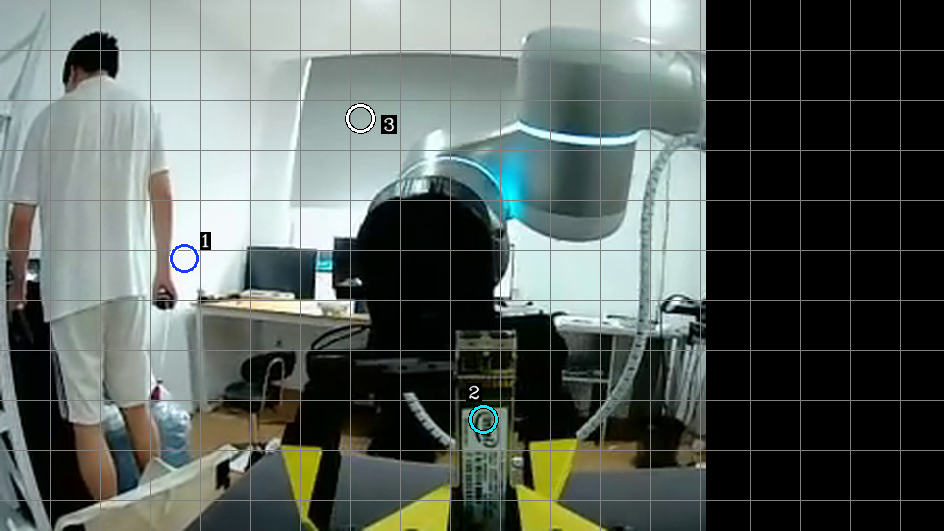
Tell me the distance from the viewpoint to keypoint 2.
About 0.10m.

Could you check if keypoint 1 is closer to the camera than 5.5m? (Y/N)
Y.

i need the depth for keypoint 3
About 3.16m.

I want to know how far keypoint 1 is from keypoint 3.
About 1.57m.

